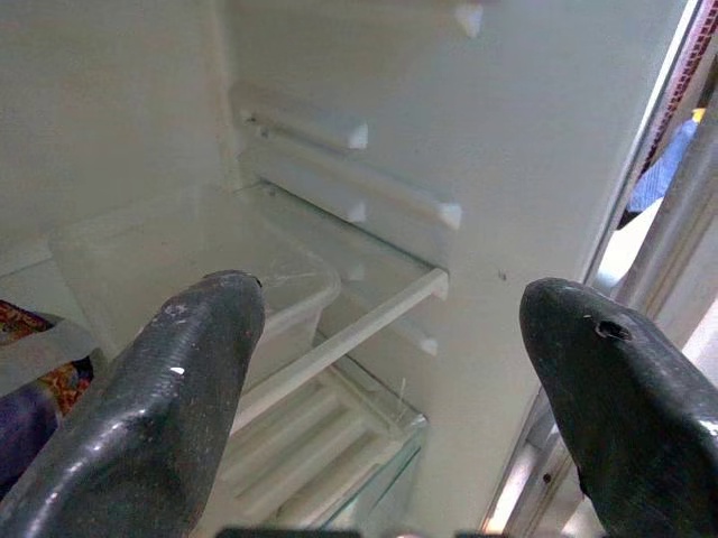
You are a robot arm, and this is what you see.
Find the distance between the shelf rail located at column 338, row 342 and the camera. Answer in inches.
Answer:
Approximately 11.2 in.
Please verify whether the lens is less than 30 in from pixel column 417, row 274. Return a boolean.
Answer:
True
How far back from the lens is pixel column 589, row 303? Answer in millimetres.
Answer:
Approximately 80 mm.
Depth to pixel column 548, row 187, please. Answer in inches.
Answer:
Approximately 9.9 in.
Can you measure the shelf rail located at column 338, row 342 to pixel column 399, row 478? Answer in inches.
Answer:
Approximately 10.1 in.
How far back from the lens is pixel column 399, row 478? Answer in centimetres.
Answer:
Approximately 46.8 cm.
